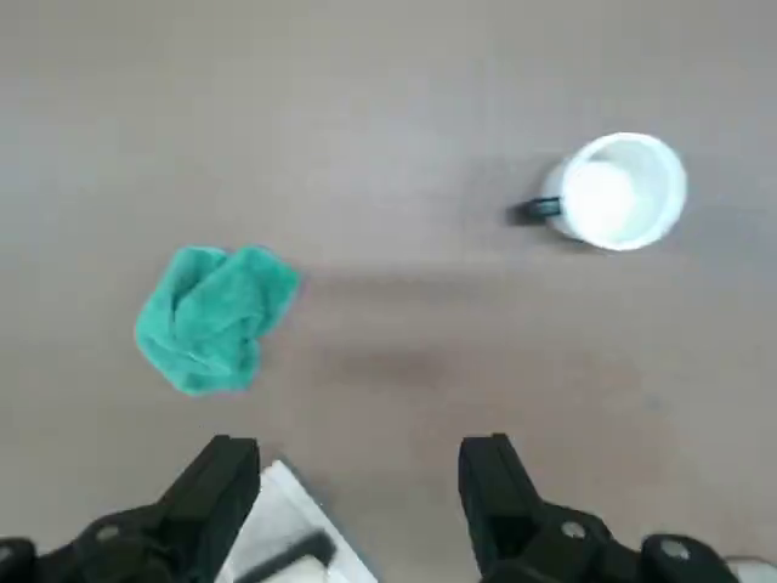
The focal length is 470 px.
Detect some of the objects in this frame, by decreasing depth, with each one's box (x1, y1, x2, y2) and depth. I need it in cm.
1. white mug: [518, 132, 687, 251], 44.9 cm
2. green cloth: [136, 247, 300, 395], 44.3 cm

